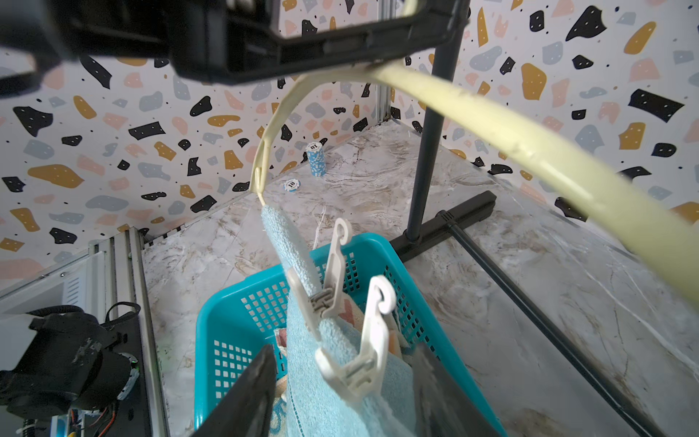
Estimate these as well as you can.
Operator: Work out whether the point at (564, 324) or the point at (490, 89) is the more distant one. Use a full sentence.
Robot: Between the point at (490, 89) and the point at (564, 324), the one that lies farther from the camera is the point at (490, 89).
Operator: What's the range from the camera to the point at (415, 189) in centimeters? Use a full sentence.
Robot: In camera coordinates, the point at (415, 189) has a depth of 34.7cm.
Operator: I want to know how far the point at (74, 188) is from the camera. (Unit: centimeters) Use a full sentence.
Robot: Along the camera's viewing axis, the point at (74, 188) is 45.5cm out.
Operator: In this picture, how far from the camera is the point at (141, 347) in centimeters? Use a full sentence.
Robot: Along the camera's viewing axis, the point at (141, 347) is 38.1cm out.
Operator: How far apart, point to point, are the point at (415, 189) and the point at (213, 298) in centimeters? Use a full sentence.
Robot: The point at (213, 298) lies at a distance from the point at (415, 189) of about 30.2cm.
Operator: Which is the closer of the two, the point at (213, 298) or the point at (479, 276)? Use a full sentence.
Robot: For the point at (213, 298) versus the point at (479, 276), closer to the camera is the point at (213, 298).
Operator: Give me the direct distance from the point at (564, 324) to the point at (141, 347). (Unit: centimeters) Use a full sentence.
Robot: The actual distance between the point at (564, 324) and the point at (141, 347) is close to 64.0cm.
Operator: Distance, the point at (479, 276) to the point at (490, 89) in centimeters? Use a full sentence.
Robot: The distance from the point at (479, 276) to the point at (490, 89) is 35.8cm.
